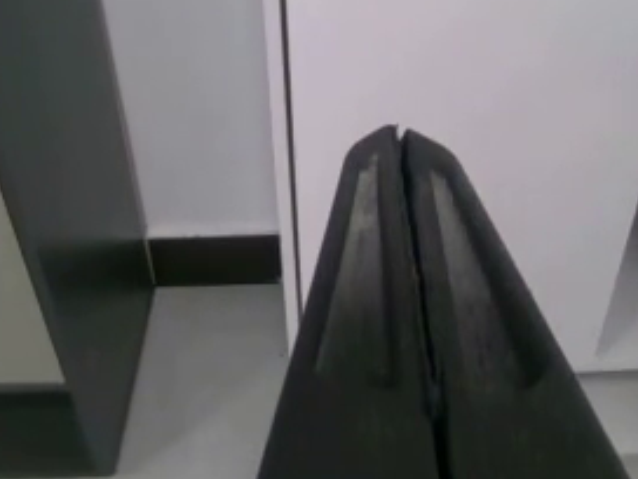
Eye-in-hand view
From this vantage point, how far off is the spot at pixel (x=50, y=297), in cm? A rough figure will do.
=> Roughly 60 centimetres
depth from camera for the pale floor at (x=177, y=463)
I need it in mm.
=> Roughly 754 millimetres
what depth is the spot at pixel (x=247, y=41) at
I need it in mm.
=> Roughly 743 millimetres
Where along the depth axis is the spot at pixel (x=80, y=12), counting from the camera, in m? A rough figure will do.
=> Roughly 0.66 metres
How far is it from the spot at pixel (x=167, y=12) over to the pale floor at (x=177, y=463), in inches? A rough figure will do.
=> Roughly 17 inches
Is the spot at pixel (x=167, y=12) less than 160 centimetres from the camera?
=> Yes
